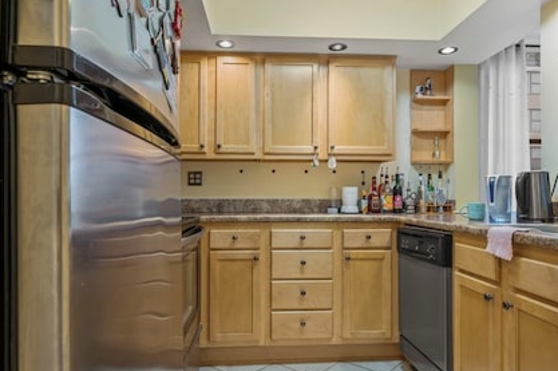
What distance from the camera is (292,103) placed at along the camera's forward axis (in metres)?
2.90

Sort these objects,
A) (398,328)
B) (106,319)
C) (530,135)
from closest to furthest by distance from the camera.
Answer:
(106,319) < (398,328) < (530,135)

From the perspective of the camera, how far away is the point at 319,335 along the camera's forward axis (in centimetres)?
242

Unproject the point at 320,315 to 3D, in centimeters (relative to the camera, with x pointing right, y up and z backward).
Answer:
(28, -86, -244)

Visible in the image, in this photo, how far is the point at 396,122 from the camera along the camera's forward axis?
322 cm

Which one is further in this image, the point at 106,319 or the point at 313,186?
the point at 313,186

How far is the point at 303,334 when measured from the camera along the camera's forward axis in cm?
242

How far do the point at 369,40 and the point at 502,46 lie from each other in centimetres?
99

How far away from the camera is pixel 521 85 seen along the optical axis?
288cm

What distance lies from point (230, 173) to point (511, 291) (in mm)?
2219

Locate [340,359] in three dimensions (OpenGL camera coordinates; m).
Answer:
(0.42, -1.18, -2.48)

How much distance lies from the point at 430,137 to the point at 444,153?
0.18m

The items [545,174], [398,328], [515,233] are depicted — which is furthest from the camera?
[398,328]

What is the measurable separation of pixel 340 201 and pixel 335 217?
697 mm

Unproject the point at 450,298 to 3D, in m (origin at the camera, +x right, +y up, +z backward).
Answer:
(0.84, -0.55, -1.81)

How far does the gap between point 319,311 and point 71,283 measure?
7.14ft

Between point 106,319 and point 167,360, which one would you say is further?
point 167,360

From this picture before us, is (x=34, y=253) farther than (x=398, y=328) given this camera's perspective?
No

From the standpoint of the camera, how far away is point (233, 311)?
2419mm

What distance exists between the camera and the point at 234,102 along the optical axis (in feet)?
9.42

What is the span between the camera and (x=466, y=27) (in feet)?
8.36

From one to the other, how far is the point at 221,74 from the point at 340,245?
5.01 ft

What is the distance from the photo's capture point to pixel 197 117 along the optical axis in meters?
2.85
